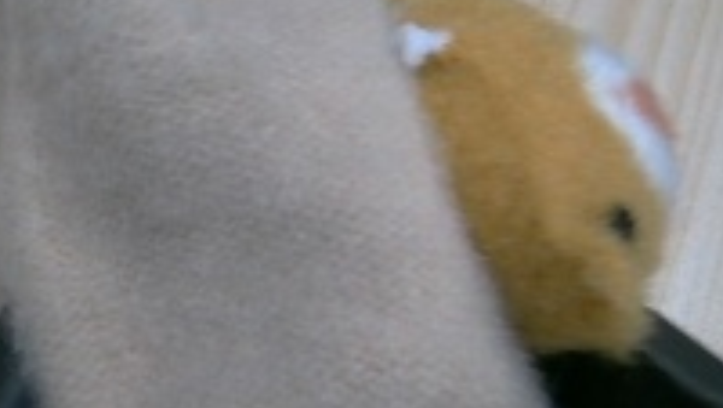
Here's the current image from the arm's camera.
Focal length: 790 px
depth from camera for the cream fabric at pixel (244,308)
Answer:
0.075 meters
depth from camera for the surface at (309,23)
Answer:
0.086 meters
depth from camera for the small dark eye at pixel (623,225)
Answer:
0.085 meters
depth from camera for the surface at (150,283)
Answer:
0.076 meters
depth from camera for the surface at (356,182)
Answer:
0.079 meters
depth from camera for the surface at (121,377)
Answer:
0.074 meters
